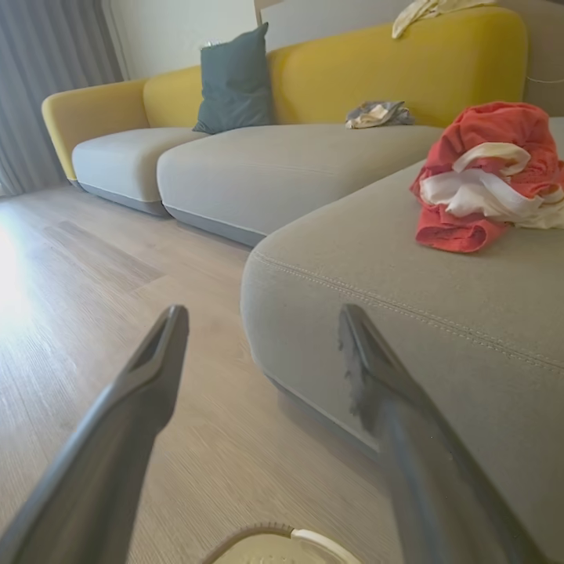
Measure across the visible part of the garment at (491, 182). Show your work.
Real size ≈ 15.0 cm
Endpoints: (473, 107), (503, 231)
Size in the image = √((503 − 473)² + (231 − 107)²) = 128 px
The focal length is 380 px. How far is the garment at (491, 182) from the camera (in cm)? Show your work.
Depth = focal length × real size ÷ size in the image = 380 × 15.0 ÷ 128 = 44.5 cm
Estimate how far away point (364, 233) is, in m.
0.53
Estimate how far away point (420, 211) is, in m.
0.55
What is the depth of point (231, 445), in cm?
68.0
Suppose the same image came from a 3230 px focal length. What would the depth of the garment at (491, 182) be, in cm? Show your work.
Depth = focal length × real size ÷ size in the image = 3230 × 15.0 ÷ 128 = 378.5 cm
